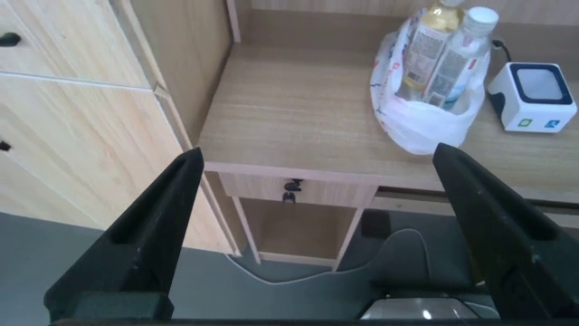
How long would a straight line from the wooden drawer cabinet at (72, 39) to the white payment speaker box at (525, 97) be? I'd say 0.688 m.
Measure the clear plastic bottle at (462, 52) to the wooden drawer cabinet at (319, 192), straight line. It comes to 0.318 m.
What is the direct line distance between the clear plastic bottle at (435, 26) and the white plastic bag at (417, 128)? Approximately 0.184 m.
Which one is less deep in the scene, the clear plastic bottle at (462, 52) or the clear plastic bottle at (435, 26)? Going with the clear plastic bottle at (462, 52).
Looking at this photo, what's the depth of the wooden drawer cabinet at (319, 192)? 0.572 m.
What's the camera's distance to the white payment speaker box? 0.502 m, roughly.
